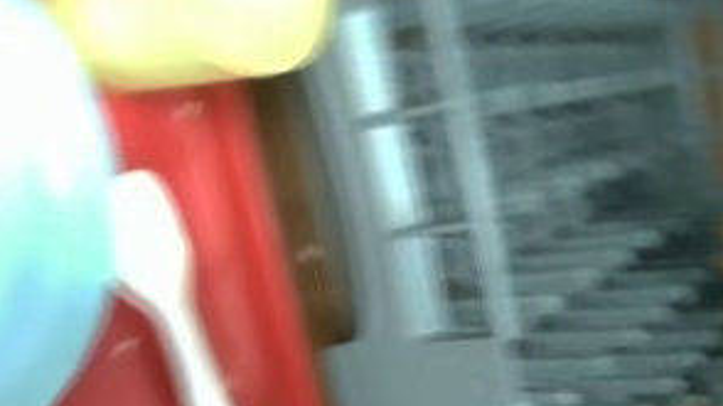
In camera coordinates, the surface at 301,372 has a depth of 362mm.
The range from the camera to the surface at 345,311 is 404mm.
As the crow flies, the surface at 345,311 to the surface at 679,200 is 394mm.
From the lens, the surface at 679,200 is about 669mm away.
